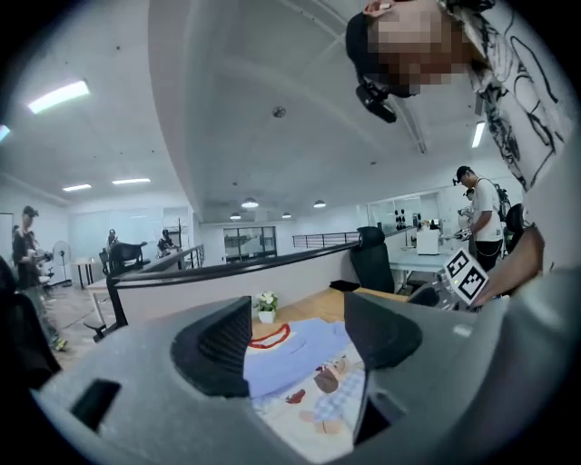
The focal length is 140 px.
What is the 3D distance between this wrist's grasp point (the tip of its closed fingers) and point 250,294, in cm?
60.2

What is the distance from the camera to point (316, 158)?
12.770 feet

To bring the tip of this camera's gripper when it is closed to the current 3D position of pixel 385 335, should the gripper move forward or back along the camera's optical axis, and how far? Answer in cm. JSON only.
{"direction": "back", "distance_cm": 6.3}

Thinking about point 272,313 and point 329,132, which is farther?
point 329,132

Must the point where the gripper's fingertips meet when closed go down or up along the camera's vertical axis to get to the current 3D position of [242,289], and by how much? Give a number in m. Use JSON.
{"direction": "down", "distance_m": 0.226}

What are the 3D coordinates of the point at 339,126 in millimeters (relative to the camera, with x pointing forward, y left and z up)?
(2637, -1005, 2368)

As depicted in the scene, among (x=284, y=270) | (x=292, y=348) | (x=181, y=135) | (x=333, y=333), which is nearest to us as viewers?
(x=292, y=348)

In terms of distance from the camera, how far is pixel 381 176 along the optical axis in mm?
4390

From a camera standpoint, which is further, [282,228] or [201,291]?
[282,228]

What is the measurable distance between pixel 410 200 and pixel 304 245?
5361 mm

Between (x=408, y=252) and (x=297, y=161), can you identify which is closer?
(x=408, y=252)

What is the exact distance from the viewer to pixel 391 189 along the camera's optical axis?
4222mm

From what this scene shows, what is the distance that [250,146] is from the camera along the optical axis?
9.899 feet

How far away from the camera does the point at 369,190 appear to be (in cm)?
484.1

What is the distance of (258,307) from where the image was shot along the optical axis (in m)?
0.549

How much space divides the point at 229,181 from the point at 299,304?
4731 mm

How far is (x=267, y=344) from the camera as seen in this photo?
40.8 centimetres

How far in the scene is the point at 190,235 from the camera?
3782 mm

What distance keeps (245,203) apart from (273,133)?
2.195 m

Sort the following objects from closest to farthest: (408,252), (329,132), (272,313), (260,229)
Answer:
(272,313)
(408,252)
(329,132)
(260,229)

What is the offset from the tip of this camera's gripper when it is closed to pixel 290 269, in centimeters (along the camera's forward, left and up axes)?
(63.4, 3.6, -16.7)

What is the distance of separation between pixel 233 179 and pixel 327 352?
5.002 m

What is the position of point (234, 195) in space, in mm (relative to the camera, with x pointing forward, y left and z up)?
(5346, 2516, 1417)

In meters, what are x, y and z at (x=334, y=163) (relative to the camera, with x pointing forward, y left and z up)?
(4.220, -1.309, 2.226)

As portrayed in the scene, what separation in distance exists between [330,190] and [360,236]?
527.0 centimetres

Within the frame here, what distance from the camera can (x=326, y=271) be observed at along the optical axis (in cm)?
91.1

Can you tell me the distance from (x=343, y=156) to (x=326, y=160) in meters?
0.557
